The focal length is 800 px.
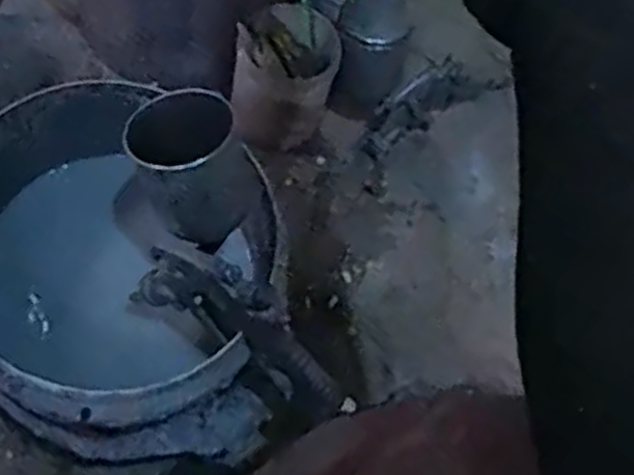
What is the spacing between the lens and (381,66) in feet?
3.005

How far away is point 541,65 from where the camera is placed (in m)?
0.348

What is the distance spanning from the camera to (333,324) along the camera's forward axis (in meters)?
0.901

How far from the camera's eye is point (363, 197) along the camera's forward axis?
0.981 meters

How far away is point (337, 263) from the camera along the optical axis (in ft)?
3.086

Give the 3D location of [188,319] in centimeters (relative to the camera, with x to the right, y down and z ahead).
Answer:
(-11.0, 6.6, 66.5)

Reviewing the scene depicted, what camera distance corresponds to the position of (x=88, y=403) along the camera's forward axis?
0.558 meters

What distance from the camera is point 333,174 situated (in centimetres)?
98.5

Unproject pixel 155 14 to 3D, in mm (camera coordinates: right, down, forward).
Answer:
(-189, -259, 889)

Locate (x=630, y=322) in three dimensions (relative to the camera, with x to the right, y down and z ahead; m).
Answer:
(0.104, 0.026, 0.311)

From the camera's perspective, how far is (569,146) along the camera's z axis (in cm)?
33.8

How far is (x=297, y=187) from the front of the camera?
0.973 meters
